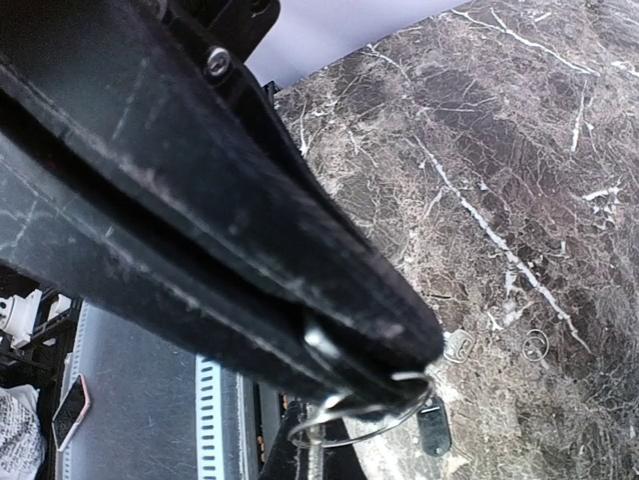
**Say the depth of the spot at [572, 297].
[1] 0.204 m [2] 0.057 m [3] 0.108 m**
1

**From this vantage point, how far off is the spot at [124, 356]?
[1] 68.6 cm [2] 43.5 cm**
2

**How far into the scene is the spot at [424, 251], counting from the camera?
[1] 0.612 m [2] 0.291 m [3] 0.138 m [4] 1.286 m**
2

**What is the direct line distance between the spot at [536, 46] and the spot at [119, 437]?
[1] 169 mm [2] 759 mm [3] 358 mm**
2

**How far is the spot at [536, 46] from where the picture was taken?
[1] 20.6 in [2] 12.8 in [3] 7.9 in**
2

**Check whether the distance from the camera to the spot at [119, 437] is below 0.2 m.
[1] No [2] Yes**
1

